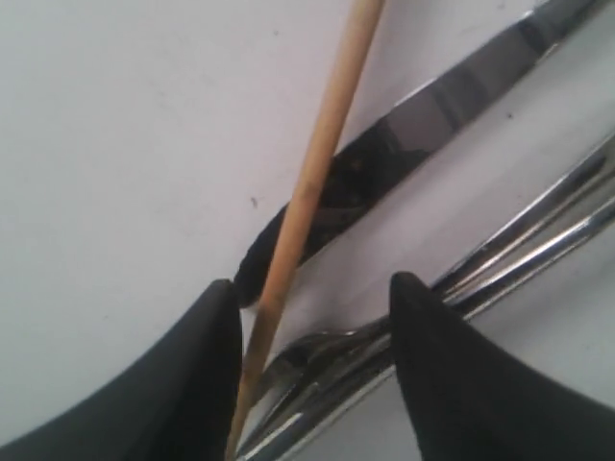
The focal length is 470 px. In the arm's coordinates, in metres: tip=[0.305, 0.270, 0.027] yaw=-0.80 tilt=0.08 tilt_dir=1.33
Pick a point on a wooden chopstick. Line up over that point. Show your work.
Wooden chopstick: pixel (317, 163)
Where the gripper would land: (306, 305)
Offset right in the picture ≈ 0.002 m
Offset up in the picture ≈ 0.044 m
Picture right, in the arm's axes = (cos(yaw), sin(yaw)) = (cos(-0.80), sin(-0.80)) = (0.697, -0.717)
Picture up, in the arm's axes = (-sin(yaw), cos(yaw)) = (0.717, 0.697)
Move = offset right × picture right + offset up × picture up = 0.002 × (0.697, -0.717) + 0.044 × (0.717, 0.697) = (0.033, 0.029) m
Target = tip + move = (0.305, 0.270) + (0.033, 0.029) = (0.338, 0.299) m
Distance to move = √(0.033² + 0.029²) = 0.044 m
Lined up to begin with (within 0.02 m)? 0.044 ≥ 0.02, so no
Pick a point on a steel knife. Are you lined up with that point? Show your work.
Steel knife: pixel (413, 134)
Where the gripper would land: (306, 305)
Offset right in the picture ≈ 0.026 m
Offset up in the picture ≈ 0.050 m
Picture right, in the arm's axes = (cos(yaw), sin(yaw)) = (cos(-0.80), sin(-0.80)) = (0.697, -0.717)
Picture up, in the arm's axes = (-sin(yaw), cos(yaw)) = (0.717, 0.697)
Move = offset right × picture right + offset up × picture up = 0.026 × (0.697, -0.717) + 0.050 × (0.717, 0.697) = (0.054, 0.016) m
Target = tip + move = (0.305, 0.270) + (0.054, 0.016) = (0.359, 0.286) m
Distance to move = √(0.054² + 0.016²) = 0.056 m
Lined up (within 0.02 m)? 0.056 ≥ 0.02, so no
